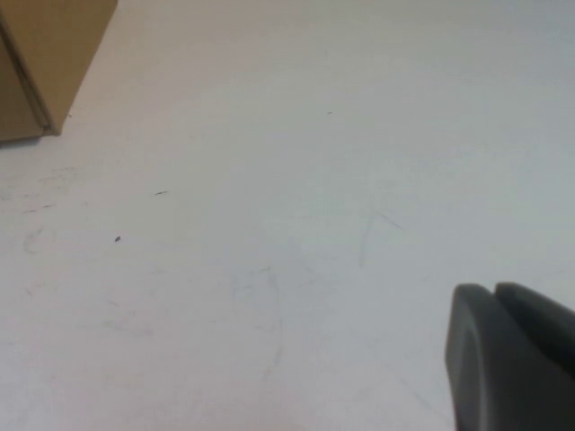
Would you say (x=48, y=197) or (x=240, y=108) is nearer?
(x=48, y=197)

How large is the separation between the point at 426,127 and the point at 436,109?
0.088 feet

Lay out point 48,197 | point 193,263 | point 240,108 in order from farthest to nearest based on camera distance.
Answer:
point 240,108
point 48,197
point 193,263

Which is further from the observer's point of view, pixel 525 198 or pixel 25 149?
pixel 25 149

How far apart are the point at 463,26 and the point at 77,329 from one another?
1.455ft

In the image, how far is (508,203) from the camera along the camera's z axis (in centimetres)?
33.2

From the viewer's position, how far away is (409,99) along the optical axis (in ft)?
1.434

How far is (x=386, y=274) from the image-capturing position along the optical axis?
30.0 centimetres

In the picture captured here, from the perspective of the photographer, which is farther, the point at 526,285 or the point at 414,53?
the point at 414,53

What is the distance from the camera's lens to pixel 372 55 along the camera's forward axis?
50.3 centimetres

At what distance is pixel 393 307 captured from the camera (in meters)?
0.283

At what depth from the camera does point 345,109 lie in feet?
1.434

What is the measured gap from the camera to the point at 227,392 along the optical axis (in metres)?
0.257

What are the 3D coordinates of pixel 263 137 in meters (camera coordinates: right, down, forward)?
(-0.012, -0.070, 0.419)

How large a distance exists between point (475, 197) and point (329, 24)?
0.305 metres

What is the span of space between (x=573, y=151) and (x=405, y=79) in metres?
0.152

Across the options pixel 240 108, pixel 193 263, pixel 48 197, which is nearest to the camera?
pixel 193 263

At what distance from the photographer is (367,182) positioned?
0.363 meters

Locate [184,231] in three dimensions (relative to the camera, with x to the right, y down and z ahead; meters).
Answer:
(-0.061, 0.002, 0.347)

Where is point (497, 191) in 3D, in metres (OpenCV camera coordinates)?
(0.136, -0.022, 0.342)

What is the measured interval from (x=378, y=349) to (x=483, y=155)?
0.580 feet

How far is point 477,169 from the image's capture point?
1.183 ft

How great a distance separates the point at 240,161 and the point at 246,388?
0.190 metres
